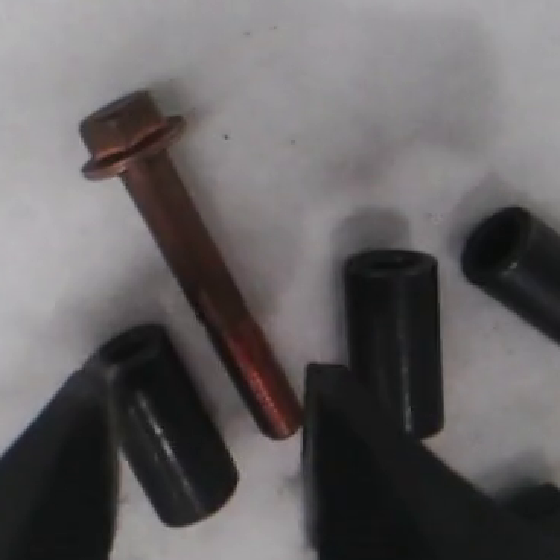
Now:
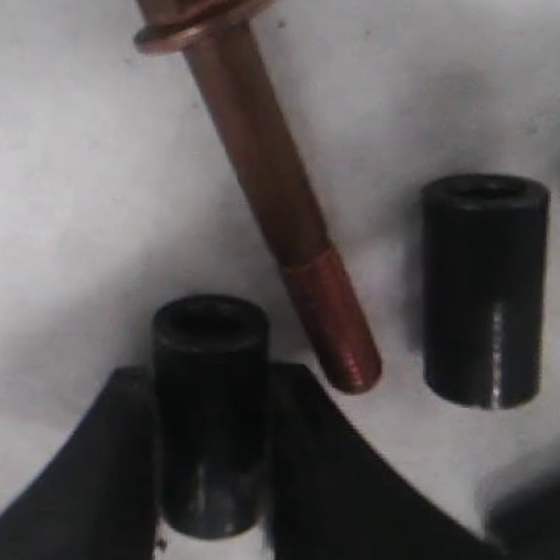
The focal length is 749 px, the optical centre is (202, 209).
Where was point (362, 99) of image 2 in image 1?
[291, 193]
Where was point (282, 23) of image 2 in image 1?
[226, 136]
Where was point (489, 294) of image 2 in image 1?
[395, 345]
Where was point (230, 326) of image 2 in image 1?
moved
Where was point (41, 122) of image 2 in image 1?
[39, 216]
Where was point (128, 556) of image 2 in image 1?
on the gripper
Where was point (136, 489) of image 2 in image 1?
on the gripper
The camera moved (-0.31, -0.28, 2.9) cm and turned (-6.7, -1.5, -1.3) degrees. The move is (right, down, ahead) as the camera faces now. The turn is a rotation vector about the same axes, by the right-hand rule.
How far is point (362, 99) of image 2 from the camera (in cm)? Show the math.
Same point in image 1: (291, 193)
Lens distortion: small
Without the rotation = (291, 193) rotated by (6.7, 1.5, 1.3) degrees = (313, 107)
Parallax in x = 313 - 362 = -49 px
Pixels from centre = 313 - 202 = 111 px
Depth = (focal length × move right - pixels from centre × move ahead) / parallax = (749 × (-0.31) - 111 × 2.9) / (-49) = (-232.19 - 321.9) / (-49) = -554.09 / (-49) = 11.3 cm
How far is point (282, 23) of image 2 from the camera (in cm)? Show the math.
Same point in image 1: (226, 136)
Lens distortion: small
Without the rotation = (226, 136) rotated by (6.7, 1.5, 1.3) degrees = (249, 47)
Parallax in x = 249 - 282 = -33 px
Pixels from centre = 249 - 202 = 47 px
Depth = (focal length × move right - pixels from centre × move ahead) / parallax = (749 × (-0.31) - 47 × 2.9) / (-33) = (-232.19 - 136.3) / (-33) = -368.49 / (-33) = 11.2 cm
